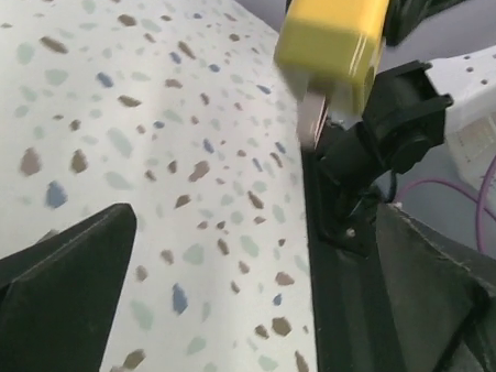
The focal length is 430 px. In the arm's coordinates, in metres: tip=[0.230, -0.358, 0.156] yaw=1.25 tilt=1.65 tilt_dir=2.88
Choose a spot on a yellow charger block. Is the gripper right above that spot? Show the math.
Yellow charger block: at (328, 50)
Where the gripper would land: (88, 351)
Gap right in the image ≈ -0.019 m (measured parallel to the ground, though from here the point appears right of the landing spot)
Gap up in the image ≈ 0.009 m
Image right, in the arm's axes = (cos(yaw), sin(yaw)) = (cos(1.25), sin(1.25)) = (0.315, 0.949)
Image up, in the arm's axes = (-sin(yaw), cos(yaw)) = (-0.949, 0.315)
Move = gap right · image right + gap up · image up = -0.019 · (0.315, 0.949) + 0.009 · (-0.949, 0.315) = (-0.015, -0.015) m
Goal = tip + move = (0.230, -0.358) + (-0.015, -0.015) = (0.215, -0.373) m
Distance to move = √((-0.015)² + (-0.015)²) = 0.021 m
Lined up (within 0.02 m)? 0.021 ≥ 0.02, so no
